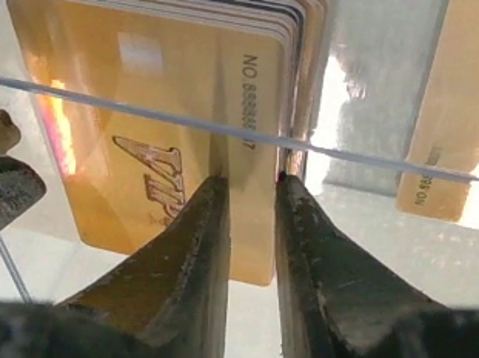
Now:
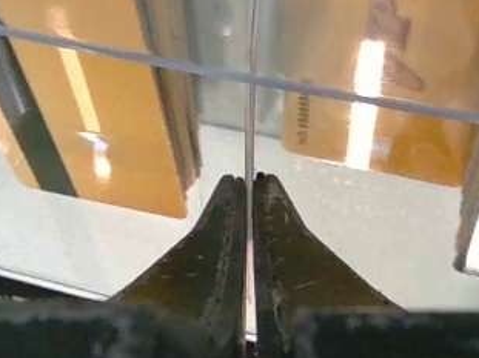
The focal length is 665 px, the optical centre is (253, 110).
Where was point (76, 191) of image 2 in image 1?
hidden
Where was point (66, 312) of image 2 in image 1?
on the gripper
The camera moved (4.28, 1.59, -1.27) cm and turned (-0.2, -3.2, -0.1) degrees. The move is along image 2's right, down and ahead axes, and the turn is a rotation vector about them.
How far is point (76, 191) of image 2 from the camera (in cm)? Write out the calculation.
Match in image 1: hidden, so can't triangulate
Estimated depth ≈ 19.2 cm
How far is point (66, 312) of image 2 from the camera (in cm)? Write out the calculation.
Match in image 1: it moves with the camera, so can't triangulate
Estimated depth ≈ 3.4 cm
